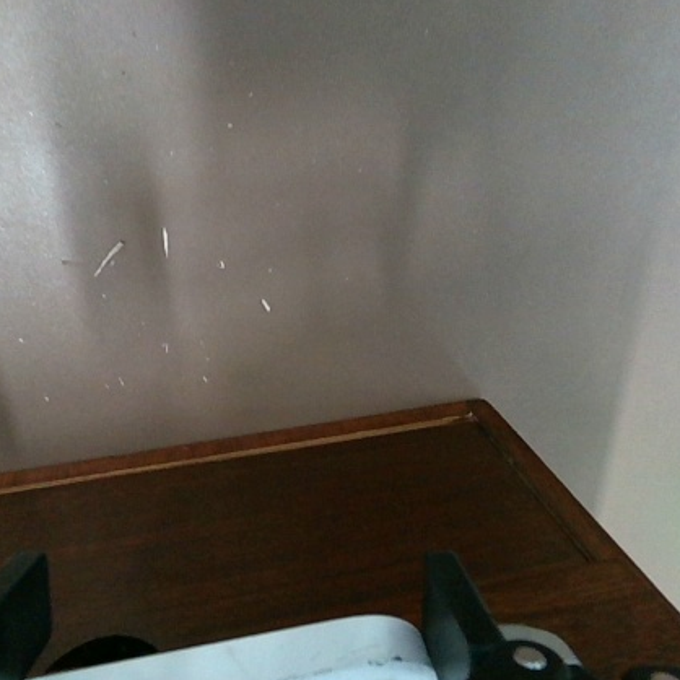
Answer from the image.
i need the depth for the white handle @ (239,675)
Answer in millimetres. Roughly is fine. Leave out the unit. -> 134
Give the horizontal offset in the image from the fingertips to the white handle @ (239,675). Answer in millimetres. Roughly is fine. -> 3 right
by how far is the white handle @ (239,675) above or below the gripper axis in the wrist cam image
Answer in millimetres. Roughly is fine. -> 7 down
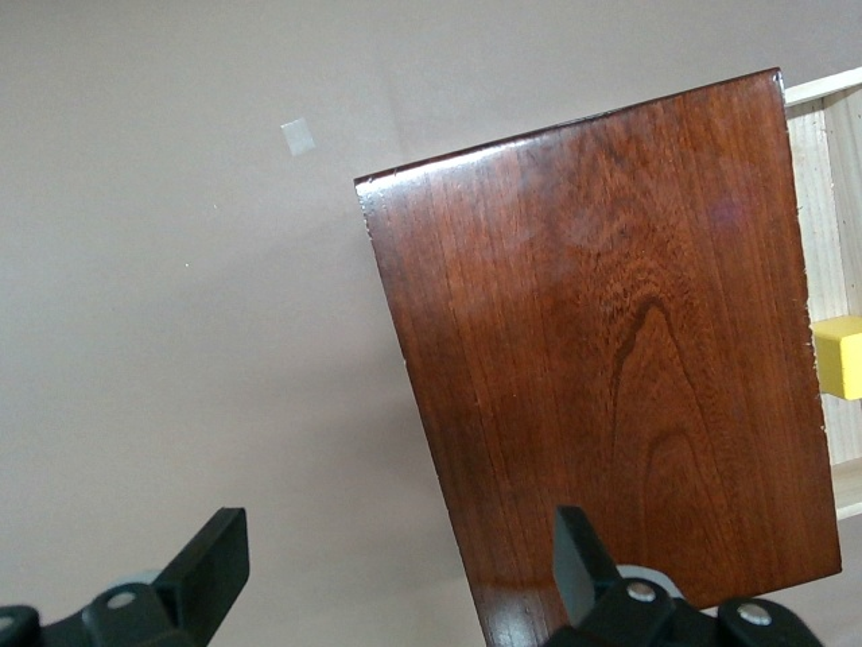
i need the depth for the block @ (842,356)
Answer in millimetres. Roughly is fine. Leave out the unit. -> 385
Give the horizontal offset in the image from the fingertips to the block @ (842,356). Answer in millimetres. Roughly is fine. -> 313 right
by how far is the block @ (842,356) above or below the gripper axis in the wrist cam image
Answer in millimetres. Roughly is fine. -> 23 up
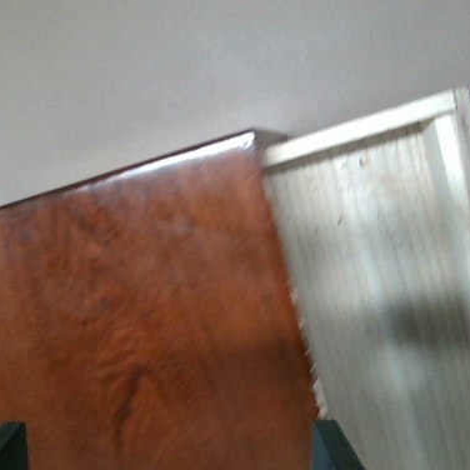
i need the depth for the drawer tray @ (399,286)
Answer in millimetres. Roughly is fine. Leave out the unit. -> 330
Give the horizontal offset in the image from the fingertips to the drawer tray @ (399,286). Answer in millimetres. Roughly is fine. -> 145 right
by how far is the drawer tray @ (399,286) above or below the gripper axis in the wrist cam image
Answer in millimetres. Roughly is fine. -> 26 up
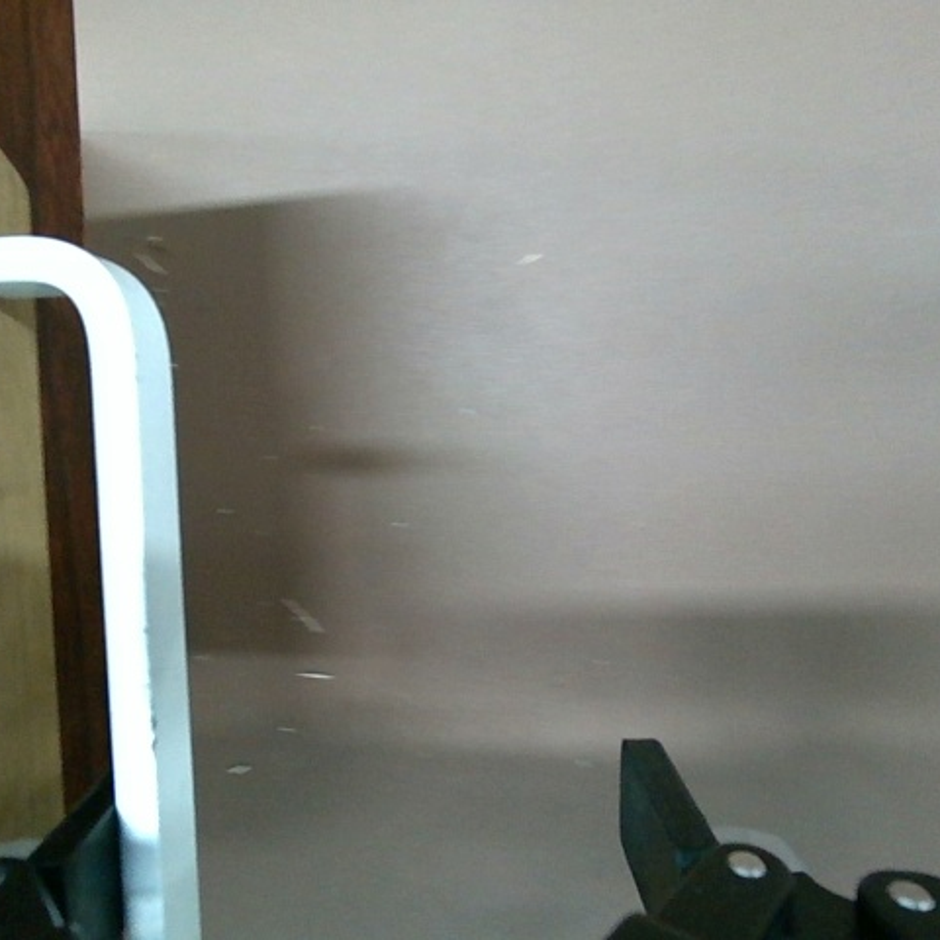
i need the depth for the handle @ (141,588)
Answer in millimetres. Roughly is fine. Leave out the unit. -> 113
Give the horizontal offset in the image from the fingertips to the handle @ (141,588). Answer in millimetres. Roughly is fine. -> 36 left
by how far is the handle @ (141,588) above or below the gripper axis in the wrist cam image
Answer in millimetres. Roughly is fine. -> 50 up
